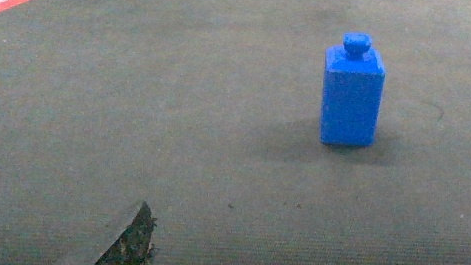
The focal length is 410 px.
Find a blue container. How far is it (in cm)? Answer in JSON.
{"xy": [354, 66], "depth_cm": 31.7}
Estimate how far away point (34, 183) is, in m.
0.29
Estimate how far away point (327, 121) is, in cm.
34.0
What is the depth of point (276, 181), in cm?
30.7
